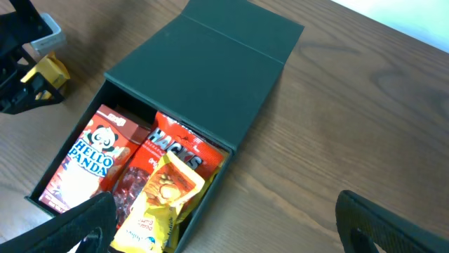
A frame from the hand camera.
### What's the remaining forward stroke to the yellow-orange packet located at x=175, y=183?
5.5 inches.

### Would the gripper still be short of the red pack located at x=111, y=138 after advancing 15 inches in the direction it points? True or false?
False.

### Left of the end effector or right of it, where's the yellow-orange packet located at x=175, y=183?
Left.

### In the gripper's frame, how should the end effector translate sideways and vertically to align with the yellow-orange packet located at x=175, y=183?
Left: 2.2 inches / down: 3.9 inches.

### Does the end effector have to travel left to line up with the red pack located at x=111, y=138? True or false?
True.

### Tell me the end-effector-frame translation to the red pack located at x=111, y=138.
Left: 5.6 inches / down: 2.4 inches / forward: 7.1 inches.

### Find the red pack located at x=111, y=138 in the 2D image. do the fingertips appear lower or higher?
Lower.

